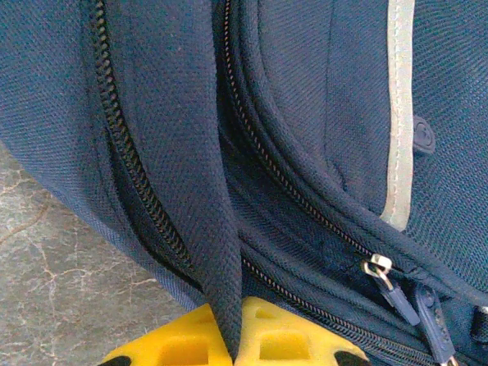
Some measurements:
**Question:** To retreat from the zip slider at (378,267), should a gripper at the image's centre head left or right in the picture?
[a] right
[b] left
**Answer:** b

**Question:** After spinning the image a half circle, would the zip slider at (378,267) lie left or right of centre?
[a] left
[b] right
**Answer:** a

